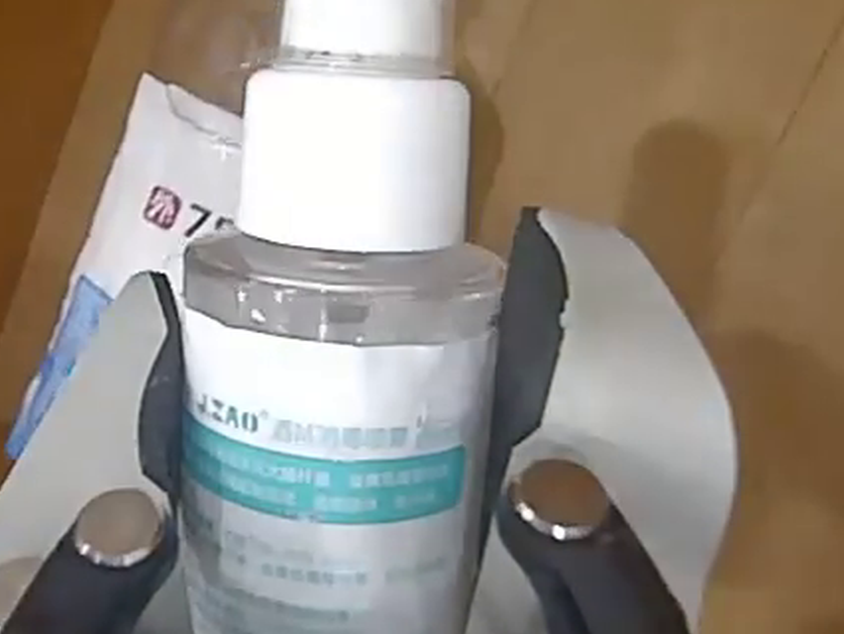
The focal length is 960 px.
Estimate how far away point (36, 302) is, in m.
0.284
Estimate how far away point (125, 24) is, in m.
0.265
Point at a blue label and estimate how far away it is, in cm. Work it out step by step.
Position in the image: (300, 488)
Edges: (185, 461), (463, 493)
Span in pixels = √((463 − 185)² + (493 − 461)²) = 280 px
Actual span ≈ 3.0 cm
Distance from the camera = focal length × actual span ÷ span in pixels = 960 × 3.0 ÷ 280 = 10.3 cm
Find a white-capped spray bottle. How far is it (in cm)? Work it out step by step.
Position in the image: (345, 314)
Edges: (184, 351), (488, 379)
Span in pixels = √((488 − 184)² + (379 − 351)²) = 305 px
Actual span ≈ 3.2 cm
Distance from the camera = focal length × actual span ÷ span in pixels = 960 × 3.2 ÷ 305 = 10.1 cm
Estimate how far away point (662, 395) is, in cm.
9.1
